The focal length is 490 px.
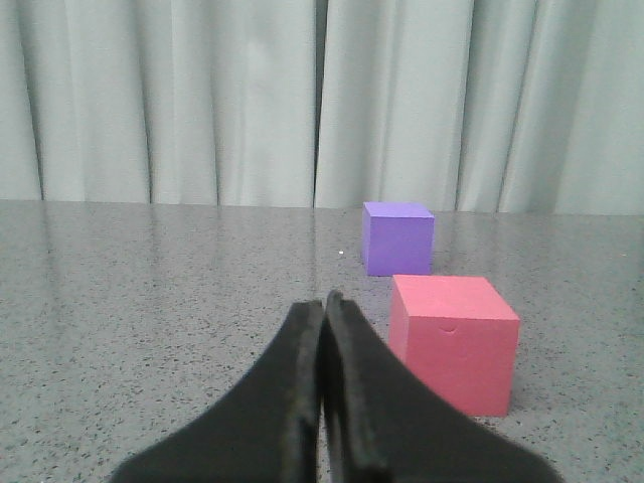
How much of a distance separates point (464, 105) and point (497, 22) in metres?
0.114

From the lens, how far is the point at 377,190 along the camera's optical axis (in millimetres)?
746

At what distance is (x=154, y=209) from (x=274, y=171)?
0.182m

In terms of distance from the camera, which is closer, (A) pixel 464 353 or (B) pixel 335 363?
(B) pixel 335 363

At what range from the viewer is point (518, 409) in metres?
0.290

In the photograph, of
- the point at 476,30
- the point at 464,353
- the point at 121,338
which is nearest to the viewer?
the point at 464,353

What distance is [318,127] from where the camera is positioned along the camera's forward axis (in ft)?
2.378

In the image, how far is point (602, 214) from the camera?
747mm

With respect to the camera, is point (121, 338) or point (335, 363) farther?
point (121, 338)

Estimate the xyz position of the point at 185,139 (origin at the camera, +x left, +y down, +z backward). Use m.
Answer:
(0.196, -0.114, -0.707)

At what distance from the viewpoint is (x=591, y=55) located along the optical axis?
0.694 meters

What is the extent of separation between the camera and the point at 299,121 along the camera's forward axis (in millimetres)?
708

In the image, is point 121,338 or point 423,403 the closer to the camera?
point 423,403

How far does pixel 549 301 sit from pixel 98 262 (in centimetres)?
44.0

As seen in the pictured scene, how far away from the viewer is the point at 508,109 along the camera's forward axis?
69.2 cm

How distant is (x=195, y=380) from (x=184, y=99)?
479 millimetres

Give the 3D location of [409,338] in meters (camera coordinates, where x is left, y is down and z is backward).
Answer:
(-0.048, 0.066, -0.273)

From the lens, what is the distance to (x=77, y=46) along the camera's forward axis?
2.199 ft

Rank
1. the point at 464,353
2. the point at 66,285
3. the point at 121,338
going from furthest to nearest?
the point at 66,285 > the point at 121,338 > the point at 464,353

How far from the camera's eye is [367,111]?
0.717 meters

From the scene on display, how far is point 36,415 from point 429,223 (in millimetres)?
340

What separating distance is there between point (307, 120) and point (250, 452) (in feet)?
2.192

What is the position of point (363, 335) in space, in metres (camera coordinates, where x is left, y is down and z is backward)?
(-0.008, 0.023, -0.099)
